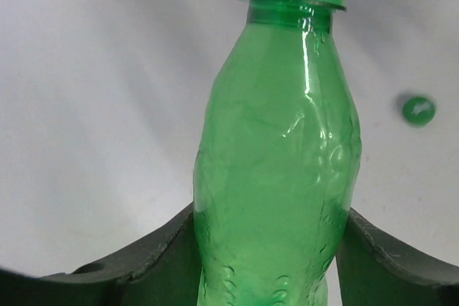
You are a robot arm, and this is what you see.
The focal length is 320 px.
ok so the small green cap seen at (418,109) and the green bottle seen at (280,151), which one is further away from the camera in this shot The small green cap is the more distant one.
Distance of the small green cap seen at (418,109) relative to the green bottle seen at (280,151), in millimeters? I get 265 mm.
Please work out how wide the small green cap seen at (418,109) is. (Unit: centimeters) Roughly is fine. Around 3 cm, I'd say.
